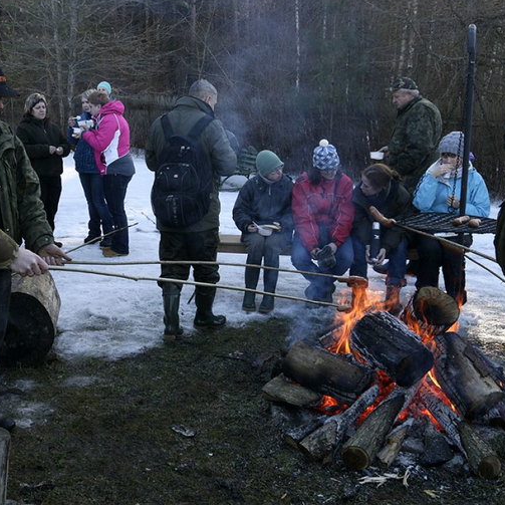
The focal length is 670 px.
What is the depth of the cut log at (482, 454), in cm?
362.5
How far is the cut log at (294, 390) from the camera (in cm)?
430.5
